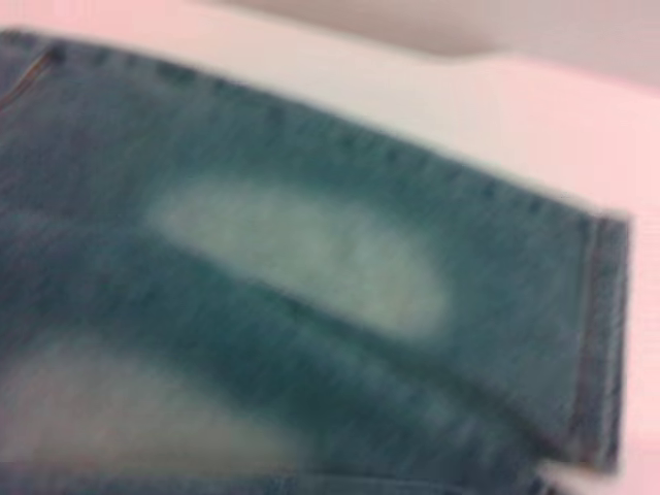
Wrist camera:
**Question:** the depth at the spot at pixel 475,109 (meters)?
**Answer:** The camera is 0.439 m from the spot at pixel 475,109.

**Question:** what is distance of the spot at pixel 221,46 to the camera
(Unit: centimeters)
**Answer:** 45.9 cm, roughly.

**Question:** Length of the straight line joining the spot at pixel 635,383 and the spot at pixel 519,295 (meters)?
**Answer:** ~0.071 m

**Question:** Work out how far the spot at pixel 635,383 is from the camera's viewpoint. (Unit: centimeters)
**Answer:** The spot at pixel 635,383 sits about 32.2 cm away.

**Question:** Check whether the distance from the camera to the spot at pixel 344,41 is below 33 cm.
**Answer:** No

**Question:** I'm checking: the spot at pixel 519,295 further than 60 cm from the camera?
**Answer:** No

